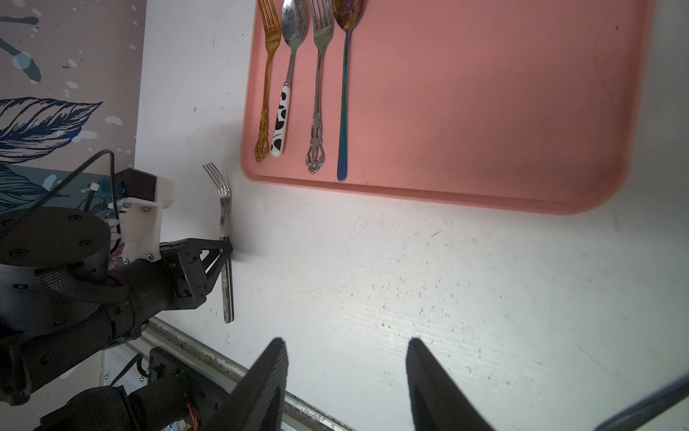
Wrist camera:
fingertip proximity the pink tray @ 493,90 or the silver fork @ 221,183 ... pink tray
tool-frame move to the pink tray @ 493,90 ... 12.6 cm right / 8.3 cm up / 16.8 cm forward
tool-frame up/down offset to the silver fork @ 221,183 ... 3.9 cm down
